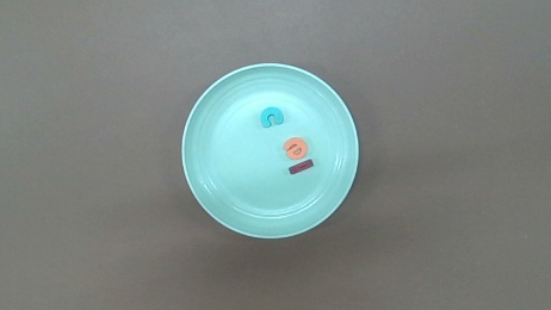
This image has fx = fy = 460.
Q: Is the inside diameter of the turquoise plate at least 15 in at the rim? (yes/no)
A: no
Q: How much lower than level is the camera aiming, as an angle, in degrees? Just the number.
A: 81
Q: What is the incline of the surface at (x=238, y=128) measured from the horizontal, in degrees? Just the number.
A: 1
